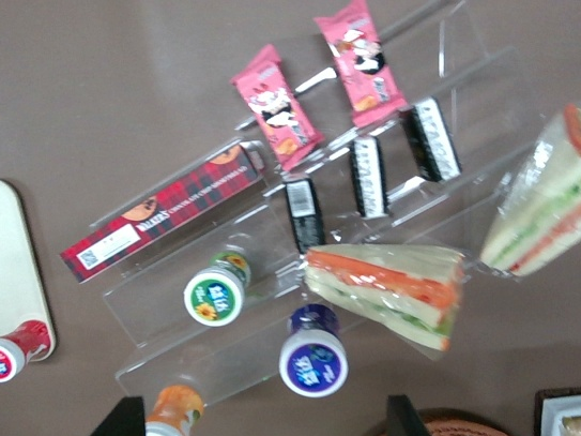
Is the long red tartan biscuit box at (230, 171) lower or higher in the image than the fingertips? higher
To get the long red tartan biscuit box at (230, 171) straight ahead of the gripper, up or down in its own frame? up
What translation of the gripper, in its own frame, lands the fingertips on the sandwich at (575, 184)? right 20.4 cm, up 8.7 cm and forward 14.3 cm
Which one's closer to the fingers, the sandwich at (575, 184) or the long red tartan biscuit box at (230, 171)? the sandwich
